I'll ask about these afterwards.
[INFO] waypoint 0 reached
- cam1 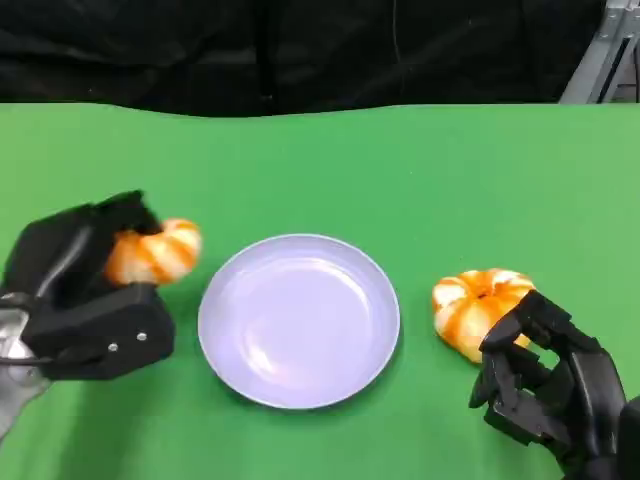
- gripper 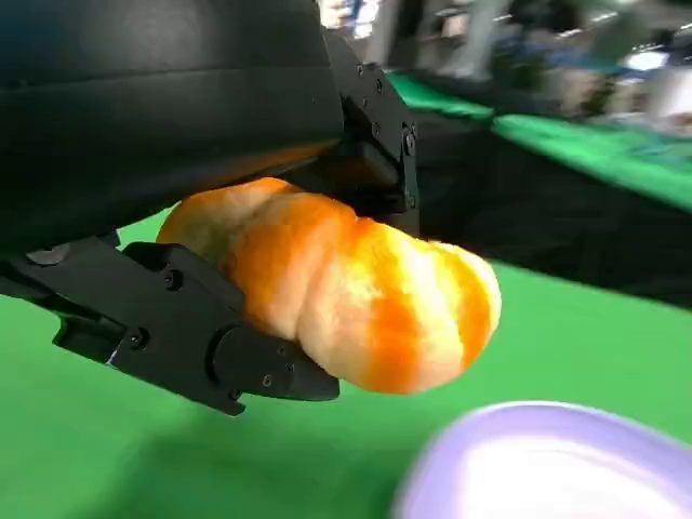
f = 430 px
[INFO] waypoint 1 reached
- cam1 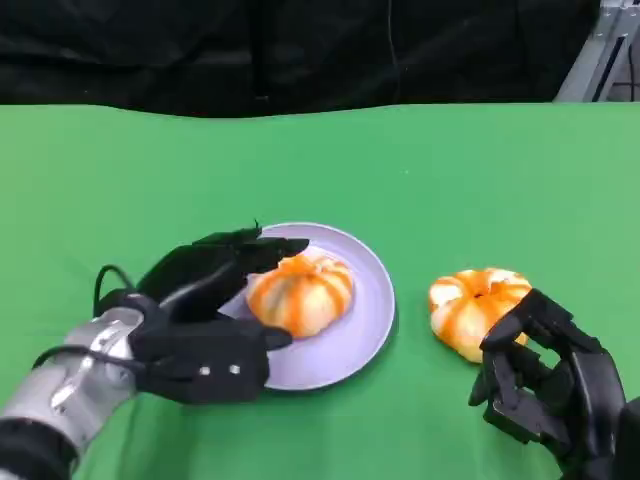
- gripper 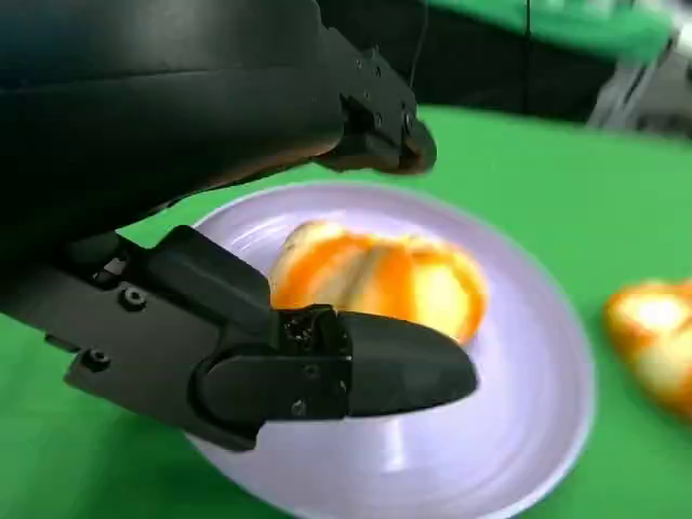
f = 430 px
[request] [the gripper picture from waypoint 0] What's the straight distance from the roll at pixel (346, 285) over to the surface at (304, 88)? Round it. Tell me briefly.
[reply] My estimate is 5 centimeters.
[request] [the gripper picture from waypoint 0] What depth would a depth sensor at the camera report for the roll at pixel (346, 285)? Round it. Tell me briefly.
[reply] It's roughly 11 centimeters from the lens.
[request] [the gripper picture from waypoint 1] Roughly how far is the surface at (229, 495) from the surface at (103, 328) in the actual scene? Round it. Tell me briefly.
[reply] approx 10 centimeters
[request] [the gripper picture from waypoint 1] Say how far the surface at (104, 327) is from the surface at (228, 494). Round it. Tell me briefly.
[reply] Somewhere around 10 centimeters.
